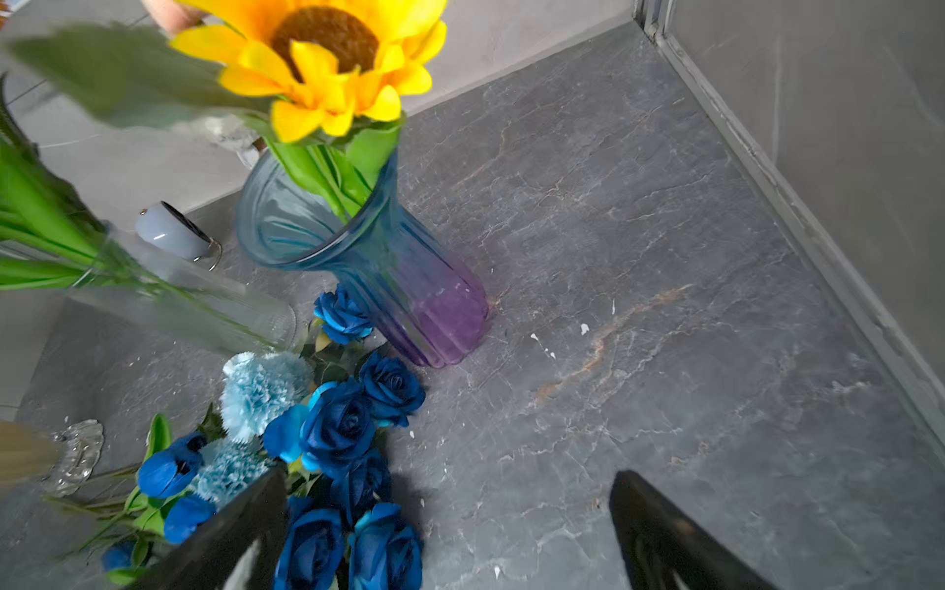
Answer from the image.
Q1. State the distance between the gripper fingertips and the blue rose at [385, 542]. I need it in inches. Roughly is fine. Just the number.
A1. 8

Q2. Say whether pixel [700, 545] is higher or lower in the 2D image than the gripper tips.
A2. lower

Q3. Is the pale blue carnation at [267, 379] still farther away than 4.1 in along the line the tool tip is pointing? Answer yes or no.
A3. yes

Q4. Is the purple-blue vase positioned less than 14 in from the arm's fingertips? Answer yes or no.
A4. yes

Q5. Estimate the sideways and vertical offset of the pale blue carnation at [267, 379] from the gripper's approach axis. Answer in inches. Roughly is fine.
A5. 7 left; 4 down

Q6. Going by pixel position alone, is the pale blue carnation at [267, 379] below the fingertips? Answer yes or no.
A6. no

